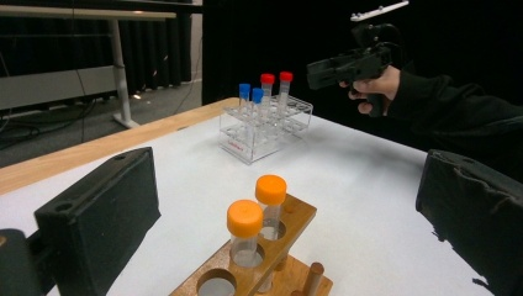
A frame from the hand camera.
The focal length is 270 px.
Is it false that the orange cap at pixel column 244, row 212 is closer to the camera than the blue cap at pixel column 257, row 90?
no
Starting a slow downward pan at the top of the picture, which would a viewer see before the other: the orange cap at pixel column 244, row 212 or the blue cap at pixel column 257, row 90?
the blue cap
